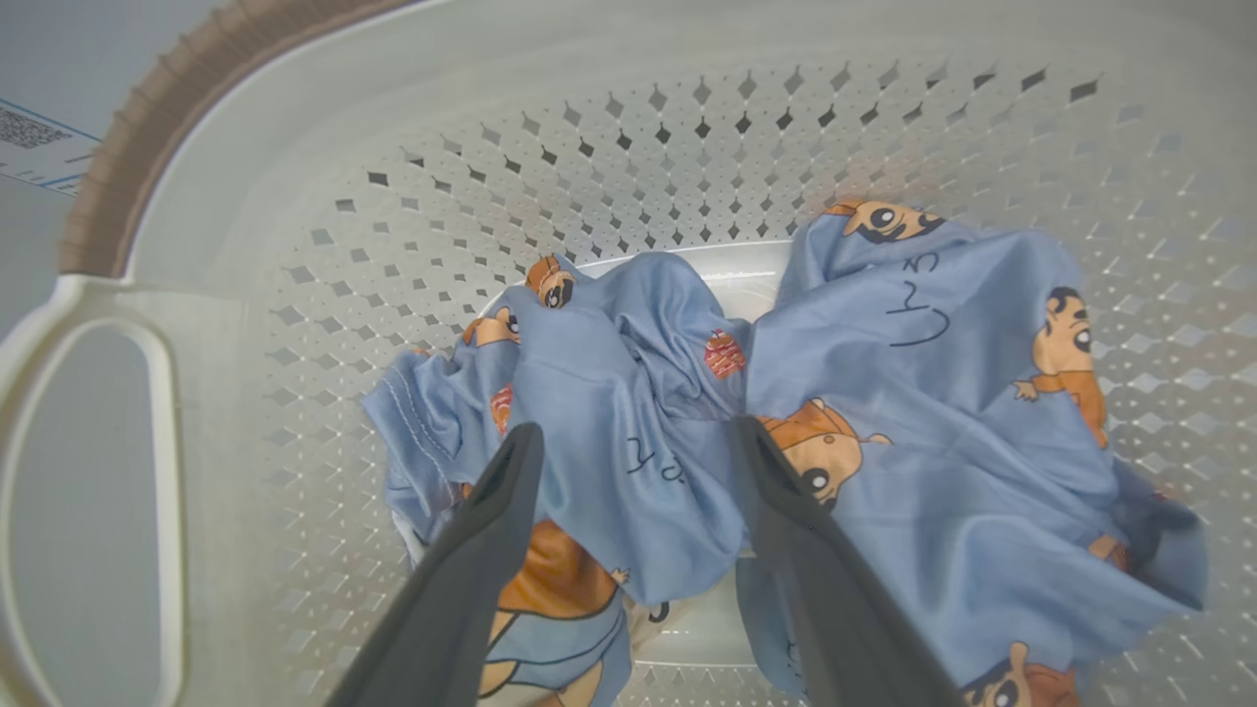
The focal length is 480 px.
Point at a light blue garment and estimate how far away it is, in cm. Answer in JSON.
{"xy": [975, 479], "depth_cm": 13.3}
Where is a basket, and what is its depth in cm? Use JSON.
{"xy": [364, 148], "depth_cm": 12.3}
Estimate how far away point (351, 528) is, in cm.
16.4
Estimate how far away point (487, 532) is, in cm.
7.6
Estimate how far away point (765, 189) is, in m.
0.17
